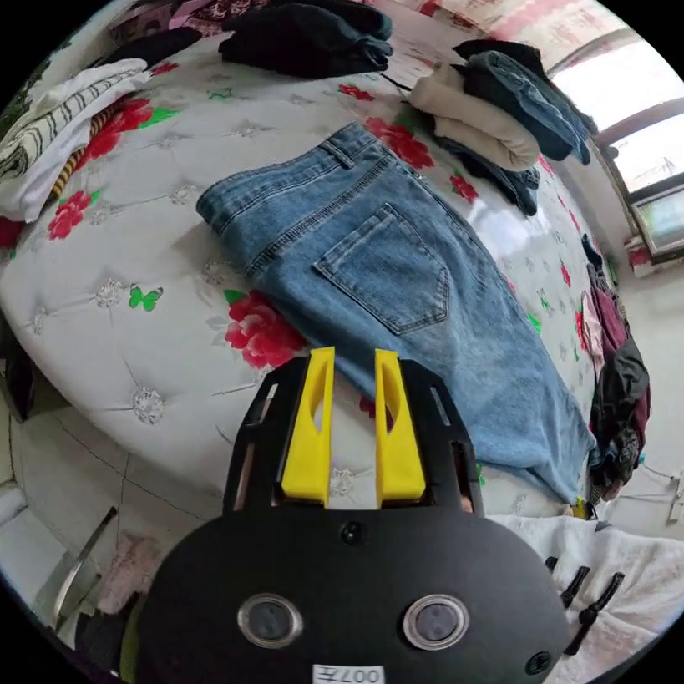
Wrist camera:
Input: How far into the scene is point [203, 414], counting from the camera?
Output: 17.2 centimeters.
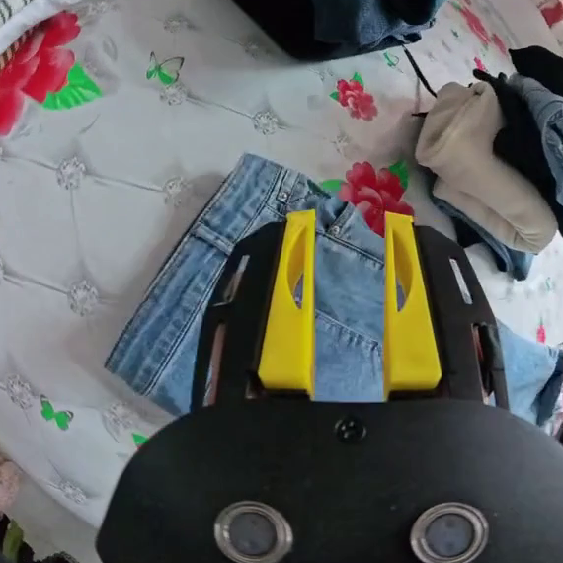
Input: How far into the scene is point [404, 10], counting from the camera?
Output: 17.6 centimeters.
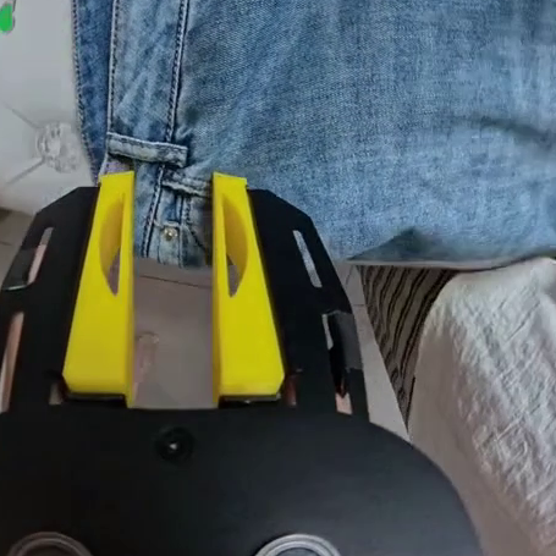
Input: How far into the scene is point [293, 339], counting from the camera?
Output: 8.1 centimeters.
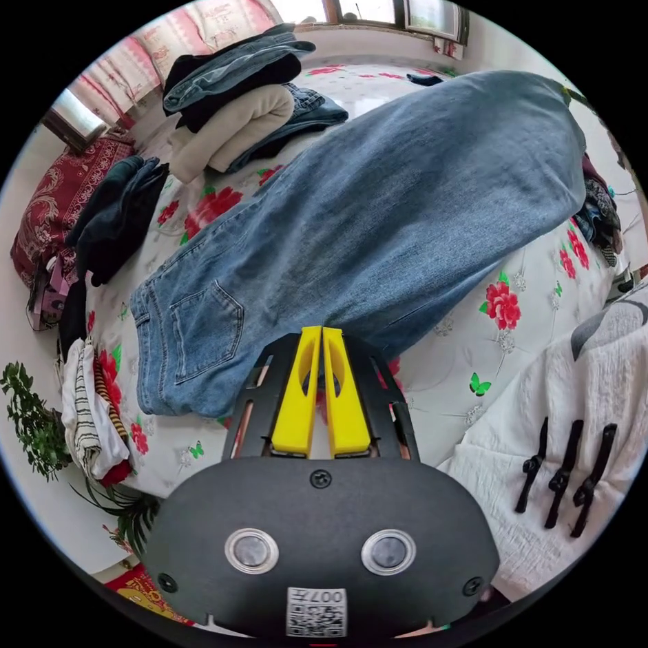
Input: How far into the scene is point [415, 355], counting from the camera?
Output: 22.9 centimeters.
